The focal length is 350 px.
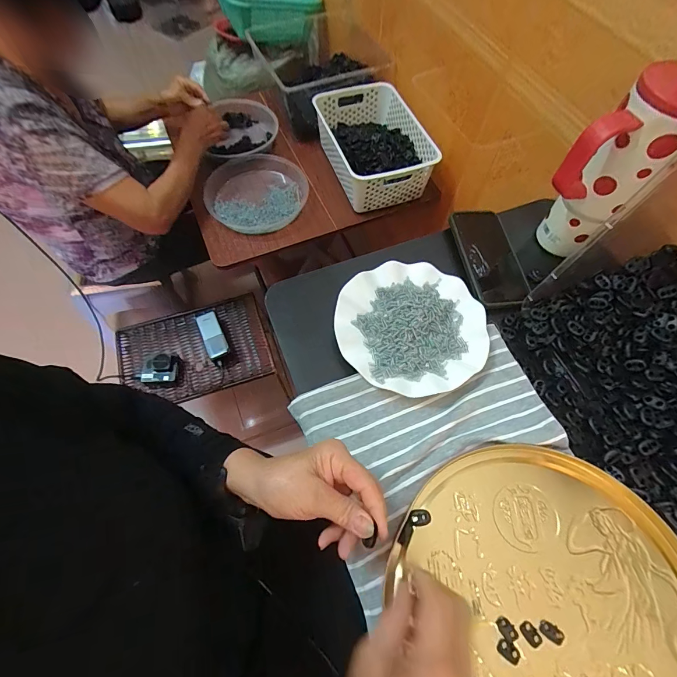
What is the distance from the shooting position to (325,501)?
0.948 feet

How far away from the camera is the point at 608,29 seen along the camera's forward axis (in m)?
0.440

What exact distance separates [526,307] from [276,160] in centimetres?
71.0

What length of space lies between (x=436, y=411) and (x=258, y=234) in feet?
1.924

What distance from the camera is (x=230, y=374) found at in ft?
2.908

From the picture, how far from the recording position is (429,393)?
1.306ft

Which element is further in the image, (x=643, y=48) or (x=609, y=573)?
(x=643, y=48)

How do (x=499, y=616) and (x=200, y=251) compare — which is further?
(x=200, y=251)

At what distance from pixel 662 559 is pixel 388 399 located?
300mm

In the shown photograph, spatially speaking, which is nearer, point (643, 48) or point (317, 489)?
point (317, 489)

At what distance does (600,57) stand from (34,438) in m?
0.809

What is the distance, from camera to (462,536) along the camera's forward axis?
0.351m

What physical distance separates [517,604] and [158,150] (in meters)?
2.000

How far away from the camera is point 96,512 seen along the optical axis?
1.211 feet

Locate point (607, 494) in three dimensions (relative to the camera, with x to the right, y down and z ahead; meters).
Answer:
(0.277, 0.161, 0.361)

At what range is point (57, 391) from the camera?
34.1cm

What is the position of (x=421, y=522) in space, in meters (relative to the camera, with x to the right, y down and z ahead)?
(0.083, 0.184, 0.351)

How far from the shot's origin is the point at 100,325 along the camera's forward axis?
3.635 ft

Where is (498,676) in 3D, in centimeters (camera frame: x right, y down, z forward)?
(13.8, 29.2, 30.3)

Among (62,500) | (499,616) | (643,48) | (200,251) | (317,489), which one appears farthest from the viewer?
(200,251)

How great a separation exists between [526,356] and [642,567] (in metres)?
0.229

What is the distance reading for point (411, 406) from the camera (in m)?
0.408

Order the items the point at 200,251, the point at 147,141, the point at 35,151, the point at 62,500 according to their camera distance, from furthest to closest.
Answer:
the point at 147,141 → the point at 200,251 → the point at 35,151 → the point at 62,500
